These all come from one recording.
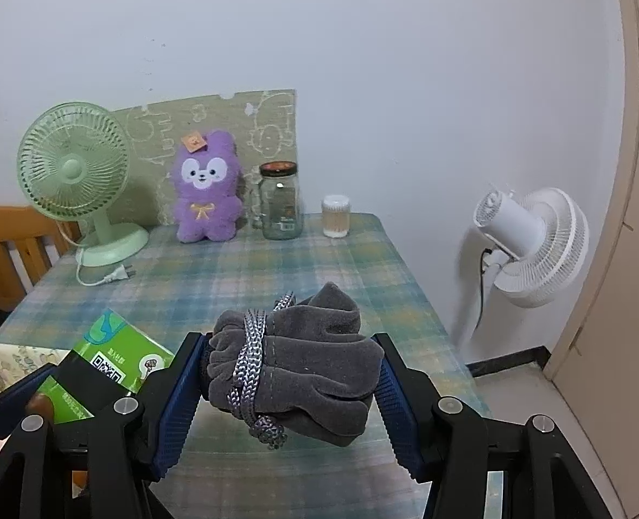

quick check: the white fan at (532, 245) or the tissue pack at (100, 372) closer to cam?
tissue pack
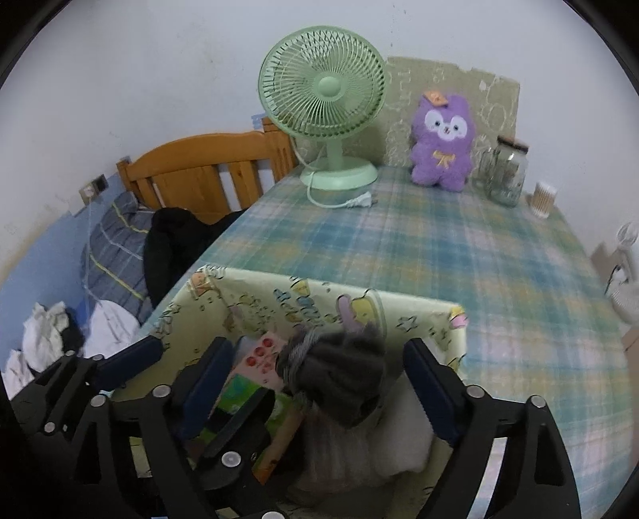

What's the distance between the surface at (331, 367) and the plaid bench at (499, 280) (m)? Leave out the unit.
0.278
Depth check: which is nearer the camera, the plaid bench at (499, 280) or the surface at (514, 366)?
surface at (514, 366)
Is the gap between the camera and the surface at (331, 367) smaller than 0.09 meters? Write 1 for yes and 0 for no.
0
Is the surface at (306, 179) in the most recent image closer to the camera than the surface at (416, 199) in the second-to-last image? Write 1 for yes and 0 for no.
1
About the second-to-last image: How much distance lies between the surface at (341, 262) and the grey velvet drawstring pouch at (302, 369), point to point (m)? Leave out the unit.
0.475
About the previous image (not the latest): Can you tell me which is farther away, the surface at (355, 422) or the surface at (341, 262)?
surface at (341, 262)
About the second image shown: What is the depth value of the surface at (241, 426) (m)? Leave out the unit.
0.082
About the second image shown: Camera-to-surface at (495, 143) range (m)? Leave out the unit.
0.405
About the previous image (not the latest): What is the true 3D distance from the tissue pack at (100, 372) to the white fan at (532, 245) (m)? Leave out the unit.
0.766
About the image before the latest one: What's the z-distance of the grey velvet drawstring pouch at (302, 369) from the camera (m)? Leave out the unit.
0.098
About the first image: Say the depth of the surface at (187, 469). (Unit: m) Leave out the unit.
0.246
